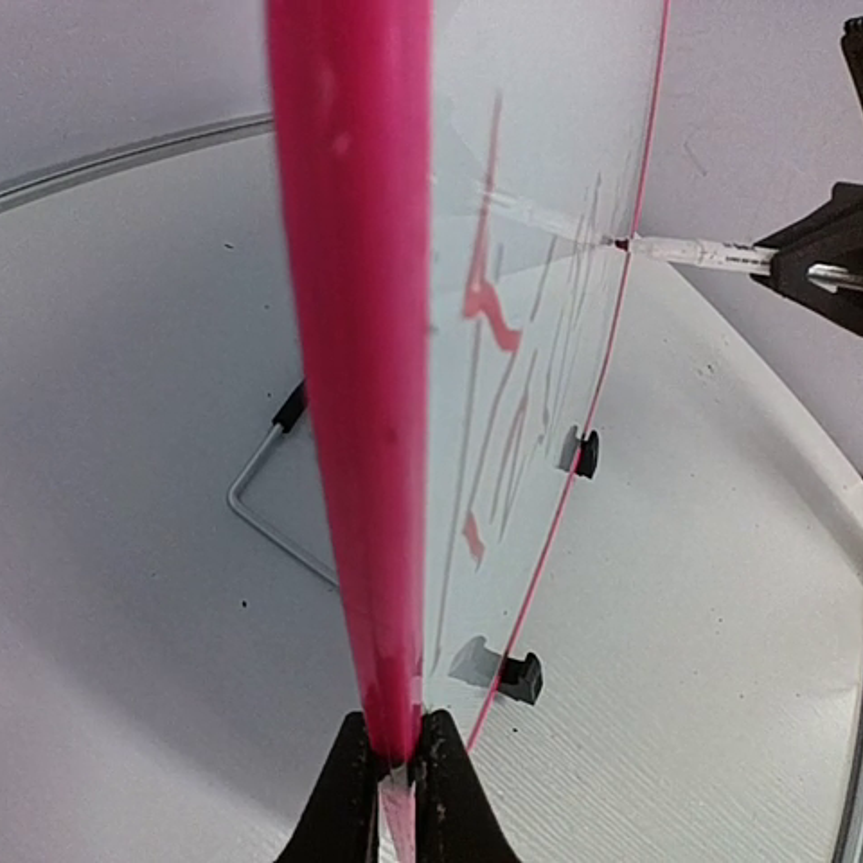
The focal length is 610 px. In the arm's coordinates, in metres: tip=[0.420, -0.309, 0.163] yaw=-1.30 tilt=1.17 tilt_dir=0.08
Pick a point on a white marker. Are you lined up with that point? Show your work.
White marker: pixel (696, 252)
Going straight down, the gripper lands at: (240, 786)
Gap right in the picture ≈ 0.102 m
Gap up in the picture ≈ 0.154 m
Picture right, in the arm's axes = (cos(yaw), sin(yaw)) = (cos(-1.30), sin(-1.30)) = (0.267, -0.964)
Picture up, in the arm's axes = (-sin(yaw), cos(yaw)) = (0.964, 0.267)
Move = gap right * picture right + gap up * picture up = 0.102 * (0.267, -0.964) + 0.154 * (0.964, 0.267) = (0.176, -0.057) m
Goal = tip + move = (0.420, -0.309) + (0.176, -0.057) = (0.596, -0.366) m
Length of the move = sqrt(0.176^2 + (-0.057)^2) = 0.185 m
Lined up (within 0.02 m)? 0.185 >= 0.02, so no
